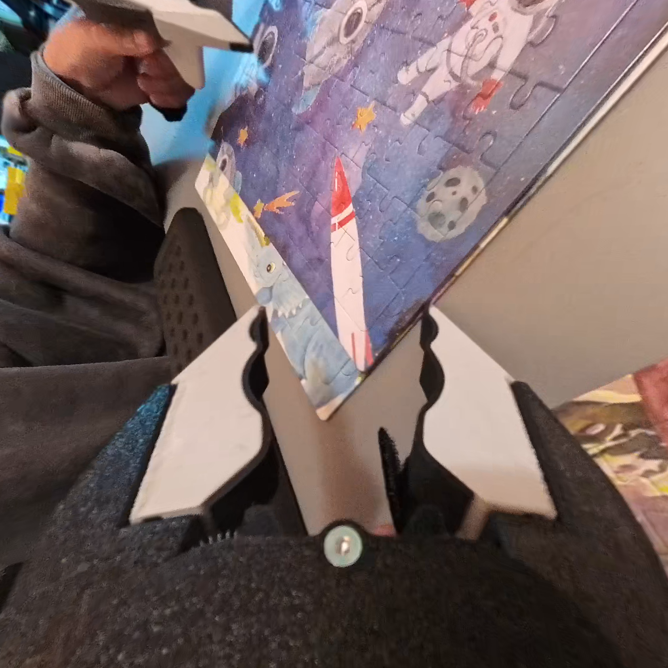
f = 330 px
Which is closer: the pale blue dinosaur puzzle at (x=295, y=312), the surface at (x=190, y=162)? pale blue dinosaur puzzle at (x=295, y=312)
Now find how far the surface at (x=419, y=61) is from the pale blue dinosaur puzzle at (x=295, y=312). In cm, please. 15.3
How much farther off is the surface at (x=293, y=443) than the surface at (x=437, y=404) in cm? 12.9
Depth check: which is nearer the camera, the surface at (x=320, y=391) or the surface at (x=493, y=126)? surface at (x=493, y=126)
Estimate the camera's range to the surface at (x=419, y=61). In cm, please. 16.8
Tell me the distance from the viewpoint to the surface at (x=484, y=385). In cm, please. 8.7
